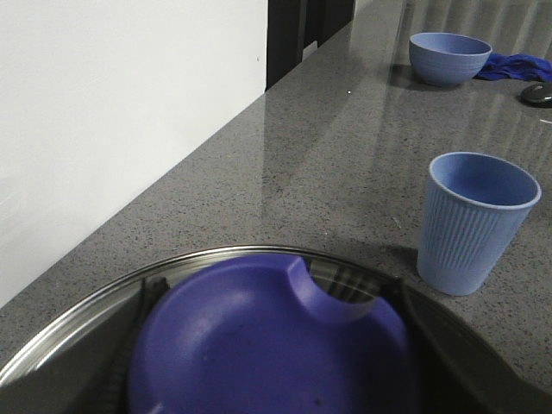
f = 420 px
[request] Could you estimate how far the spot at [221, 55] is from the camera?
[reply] The spot at [221, 55] sits about 575 mm away.
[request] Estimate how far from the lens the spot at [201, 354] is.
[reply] Approximately 103 mm.
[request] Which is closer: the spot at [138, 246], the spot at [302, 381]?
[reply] The spot at [302, 381] is the nearer one.
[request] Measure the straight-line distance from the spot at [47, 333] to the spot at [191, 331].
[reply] It comes to 93 mm.
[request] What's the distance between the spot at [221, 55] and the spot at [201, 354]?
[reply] Best guess: 524 mm.
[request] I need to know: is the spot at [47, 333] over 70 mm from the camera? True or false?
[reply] true
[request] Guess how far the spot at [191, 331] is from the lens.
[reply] Around 105 mm.
